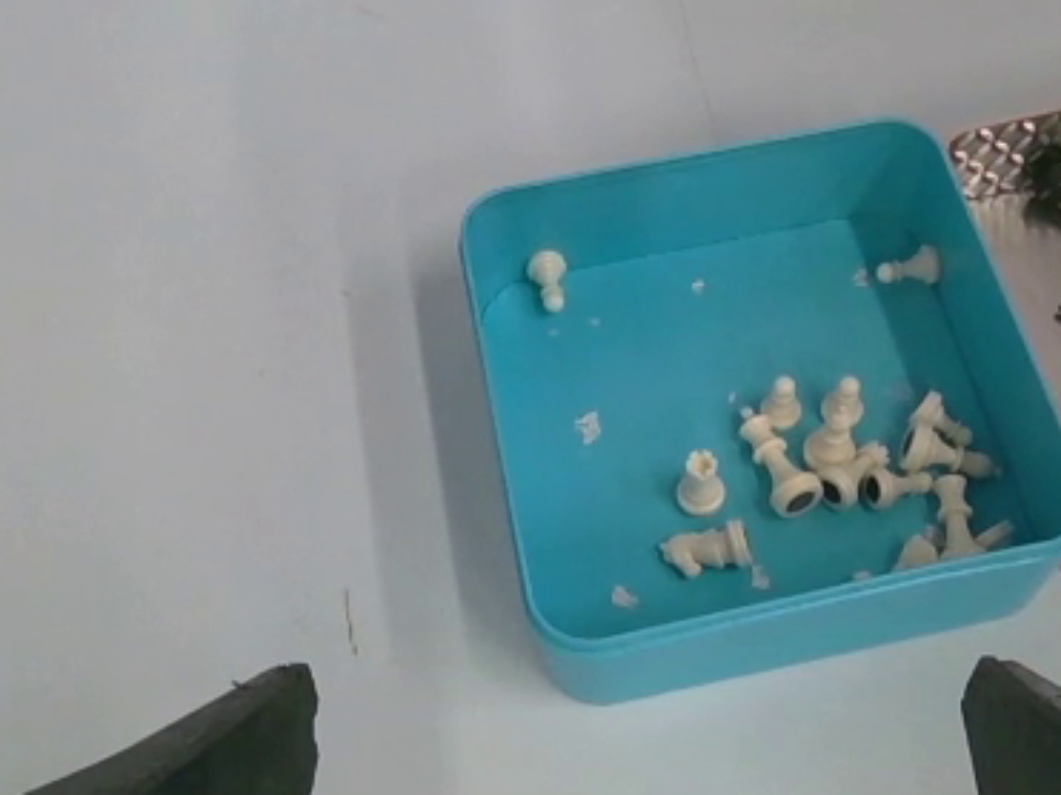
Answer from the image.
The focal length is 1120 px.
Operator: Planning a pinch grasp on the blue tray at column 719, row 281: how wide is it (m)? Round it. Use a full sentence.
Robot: From the image, the width of the blue tray at column 719, row 281 is estimated at 0.20 m.
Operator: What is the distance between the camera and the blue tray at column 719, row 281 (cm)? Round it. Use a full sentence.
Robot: In camera coordinates, the blue tray at column 719, row 281 has a depth of 46 cm.
